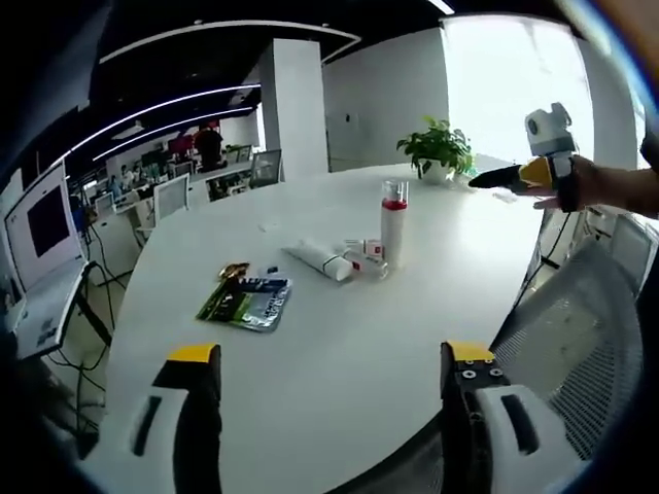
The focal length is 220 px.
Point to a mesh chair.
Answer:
(587, 328)

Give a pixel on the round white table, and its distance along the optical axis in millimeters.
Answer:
[339, 351], 257 millimeters

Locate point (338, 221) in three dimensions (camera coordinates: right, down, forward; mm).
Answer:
(14, -72, 619)

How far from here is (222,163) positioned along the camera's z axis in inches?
110.67

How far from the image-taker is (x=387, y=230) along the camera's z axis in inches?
14.52

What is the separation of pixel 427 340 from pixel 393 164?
307.0 cm

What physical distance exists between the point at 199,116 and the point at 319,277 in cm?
603.2

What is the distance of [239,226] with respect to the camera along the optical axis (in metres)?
0.65

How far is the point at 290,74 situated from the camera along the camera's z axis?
229.2cm

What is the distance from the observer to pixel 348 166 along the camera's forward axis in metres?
3.70

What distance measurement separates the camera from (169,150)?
329.6 cm

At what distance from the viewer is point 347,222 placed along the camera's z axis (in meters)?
0.61

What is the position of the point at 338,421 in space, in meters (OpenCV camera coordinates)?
(0.005, 0.183, 0.173)

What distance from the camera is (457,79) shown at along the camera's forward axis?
164.2 centimetres

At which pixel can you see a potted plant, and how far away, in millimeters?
[441, 148], 851 millimeters

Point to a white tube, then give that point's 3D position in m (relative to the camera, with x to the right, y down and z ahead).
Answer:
(319,259), at (-0.026, 0.024, 0.406)

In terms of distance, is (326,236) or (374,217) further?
(374,217)

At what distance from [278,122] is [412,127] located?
5.890 feet

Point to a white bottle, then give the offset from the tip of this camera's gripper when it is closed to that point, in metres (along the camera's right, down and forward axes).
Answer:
(394,221), offset (0.107, -0.093, 0.233)

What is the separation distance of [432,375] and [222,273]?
16.82 inches

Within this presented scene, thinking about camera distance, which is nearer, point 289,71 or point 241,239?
point 241,239

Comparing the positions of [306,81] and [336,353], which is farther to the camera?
[306,81]
